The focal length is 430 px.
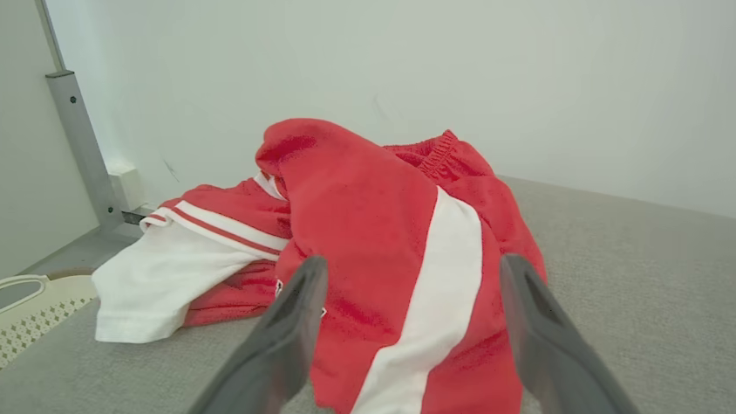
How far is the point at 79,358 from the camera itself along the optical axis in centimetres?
26.8

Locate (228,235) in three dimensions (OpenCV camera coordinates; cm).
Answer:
(-8.8, 1.9, 28.1)

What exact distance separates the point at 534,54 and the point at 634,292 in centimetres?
40.8

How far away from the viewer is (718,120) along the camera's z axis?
514 millimetres

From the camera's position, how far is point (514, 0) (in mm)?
569

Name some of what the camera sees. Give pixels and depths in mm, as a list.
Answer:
- metal post (79,141): 876 mm
- garment (391,273): 237 mm

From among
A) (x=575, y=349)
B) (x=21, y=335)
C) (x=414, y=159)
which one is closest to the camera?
(x=575, y=349)

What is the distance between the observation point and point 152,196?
998 millimetres

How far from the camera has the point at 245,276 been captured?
287 mm

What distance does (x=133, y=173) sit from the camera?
3.229 feet

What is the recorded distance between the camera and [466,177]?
337 mm

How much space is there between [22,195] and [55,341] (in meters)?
0.681

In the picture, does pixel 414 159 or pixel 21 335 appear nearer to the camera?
pixel 414 159

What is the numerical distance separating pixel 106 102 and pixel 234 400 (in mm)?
1036

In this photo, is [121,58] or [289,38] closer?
[289,38]

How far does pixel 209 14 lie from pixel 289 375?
79.8 cm

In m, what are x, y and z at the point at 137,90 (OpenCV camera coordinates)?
(-0.445, -0.224, 0.889)

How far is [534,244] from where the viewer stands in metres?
0.301
